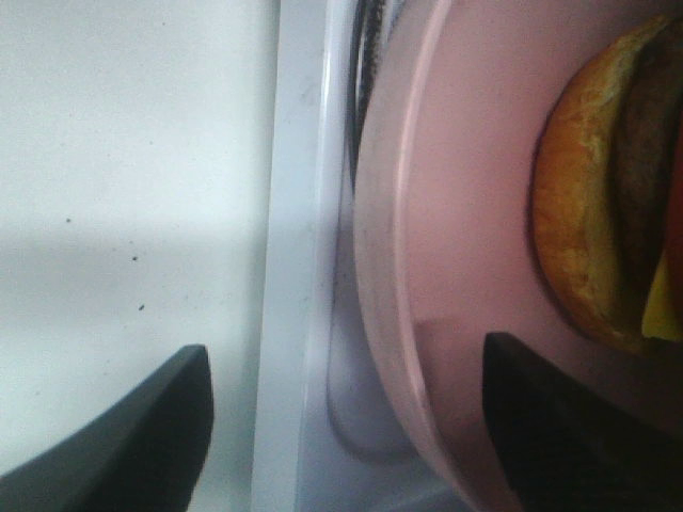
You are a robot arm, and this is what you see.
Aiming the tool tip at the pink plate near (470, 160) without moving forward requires 0.040 meters right and 0.036 meters up.
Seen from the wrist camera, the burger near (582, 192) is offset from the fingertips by 0.074 meters right.
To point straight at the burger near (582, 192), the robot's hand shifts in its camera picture up.
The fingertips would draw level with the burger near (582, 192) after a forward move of 0.055 meters.
